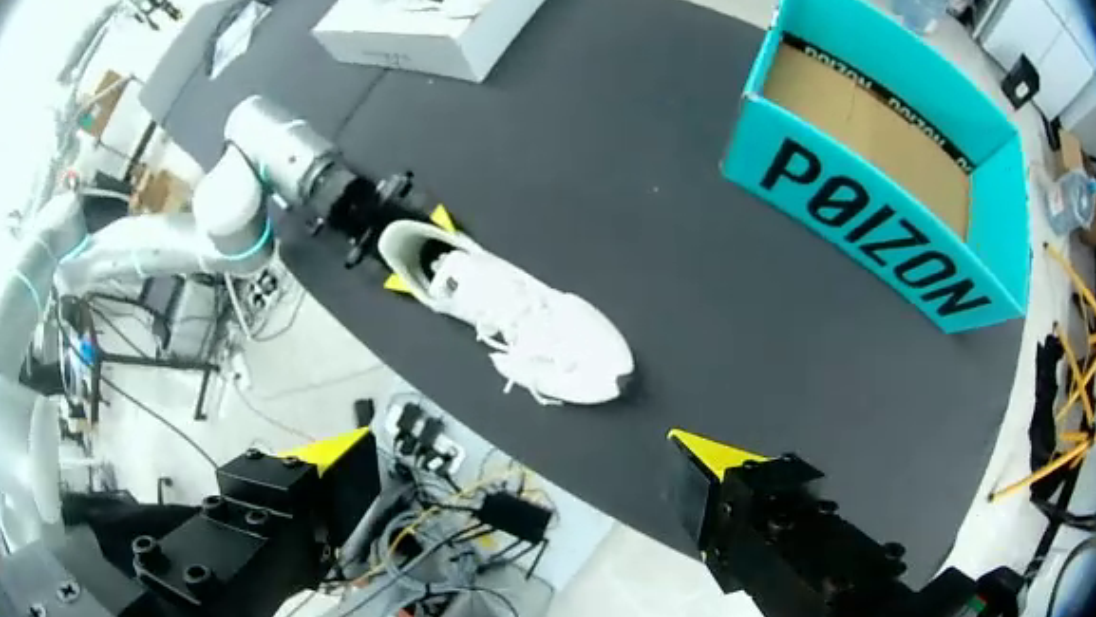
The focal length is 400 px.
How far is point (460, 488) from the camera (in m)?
1.092
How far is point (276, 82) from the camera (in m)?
0.728
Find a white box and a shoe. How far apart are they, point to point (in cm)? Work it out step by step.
White box: at (441, 4), depth: about 57.9 cm
Shoe: at (555, 346), depth: about 36.4 cm
Gap across the image: about 59.9 cm
Depth gap = 57.9 - 36.4 = 21.5 cm
Total distance = sqrt(gap across the image^2 + depth gap^2) = sqrt(59.9^2 + 21.5^2) = 63.6 cm
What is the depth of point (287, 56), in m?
0.745
